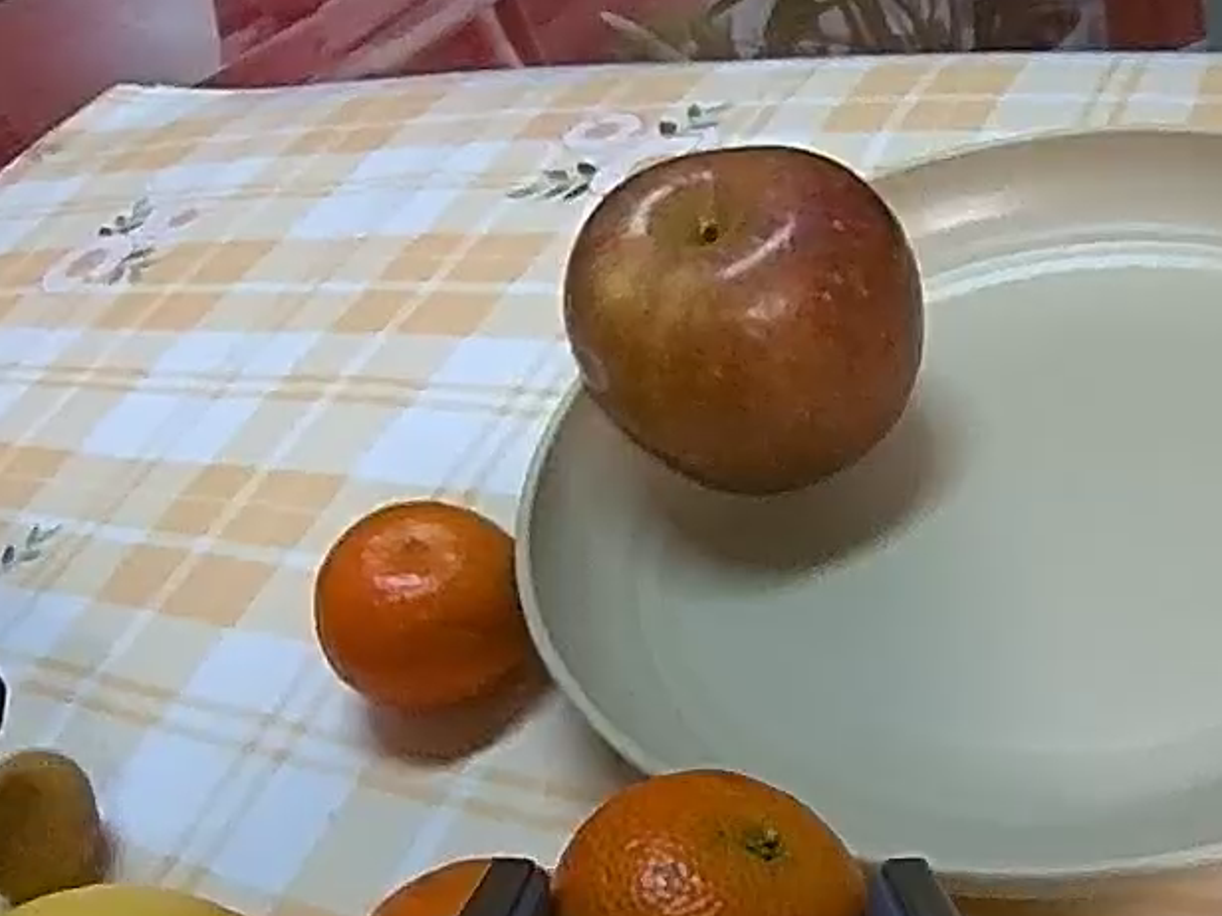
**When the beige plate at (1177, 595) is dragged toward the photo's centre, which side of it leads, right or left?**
Left.

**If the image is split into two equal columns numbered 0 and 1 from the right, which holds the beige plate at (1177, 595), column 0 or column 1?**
Column 0.

